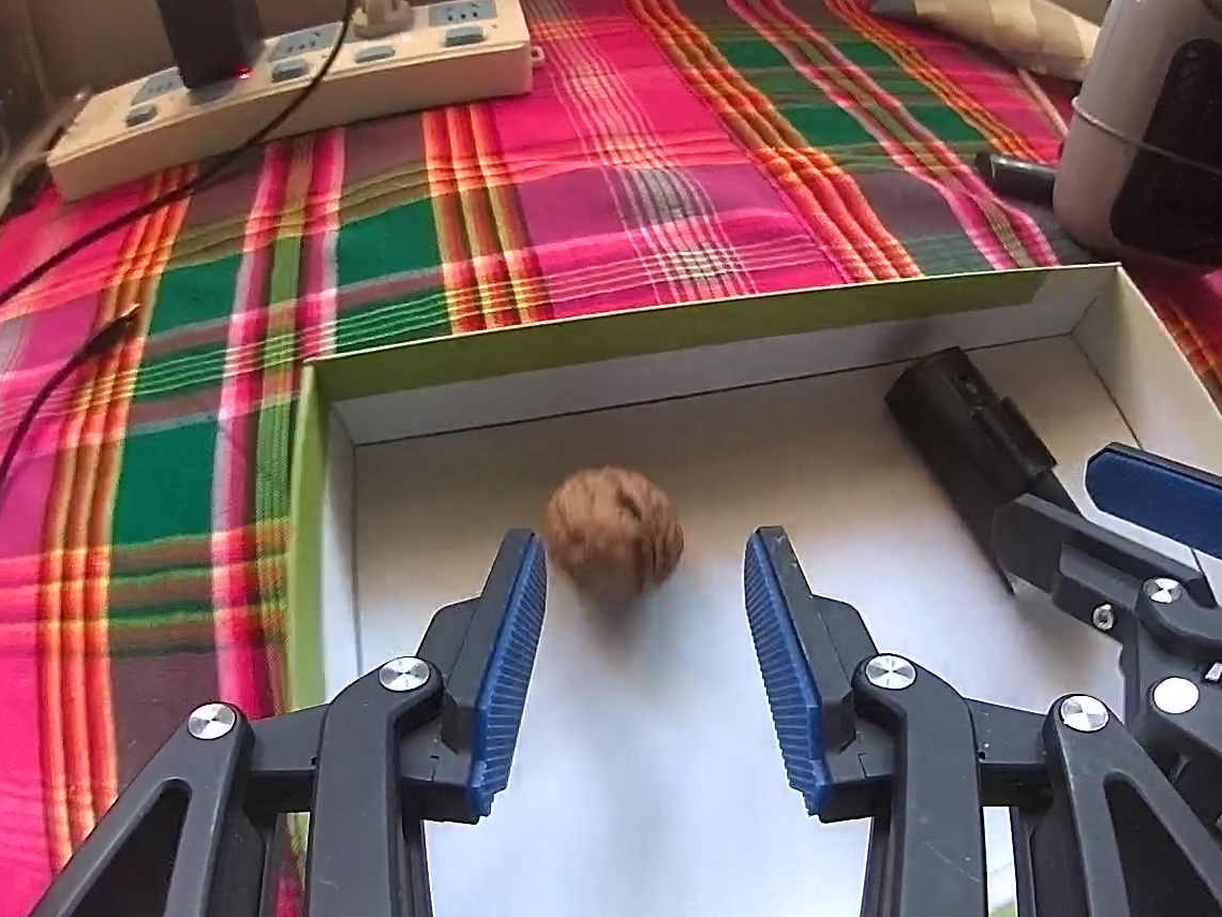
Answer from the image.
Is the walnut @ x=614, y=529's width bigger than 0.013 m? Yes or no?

Yes.

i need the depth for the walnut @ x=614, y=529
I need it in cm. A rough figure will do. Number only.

13

